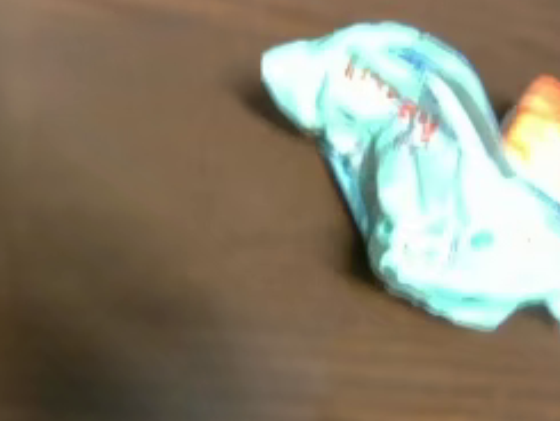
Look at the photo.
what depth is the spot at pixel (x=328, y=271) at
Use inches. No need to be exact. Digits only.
10
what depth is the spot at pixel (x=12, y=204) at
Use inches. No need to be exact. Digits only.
9
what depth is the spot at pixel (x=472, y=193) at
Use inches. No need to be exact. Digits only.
9
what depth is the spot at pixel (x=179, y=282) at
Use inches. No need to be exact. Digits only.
9
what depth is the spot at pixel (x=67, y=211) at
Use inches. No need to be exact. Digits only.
9
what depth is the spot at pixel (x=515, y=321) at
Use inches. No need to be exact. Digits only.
10
